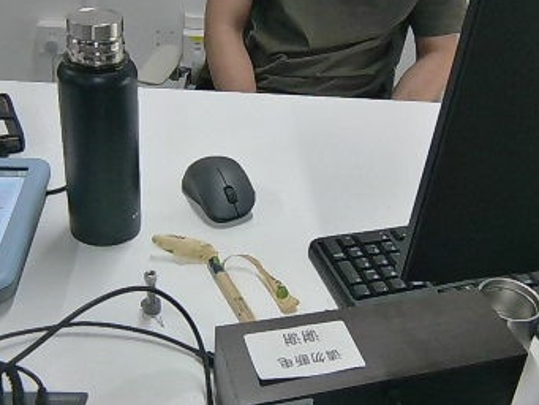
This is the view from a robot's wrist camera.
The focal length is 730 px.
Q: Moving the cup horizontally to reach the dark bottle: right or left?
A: Left
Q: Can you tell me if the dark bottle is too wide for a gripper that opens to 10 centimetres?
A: No
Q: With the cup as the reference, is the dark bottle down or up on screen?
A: Up
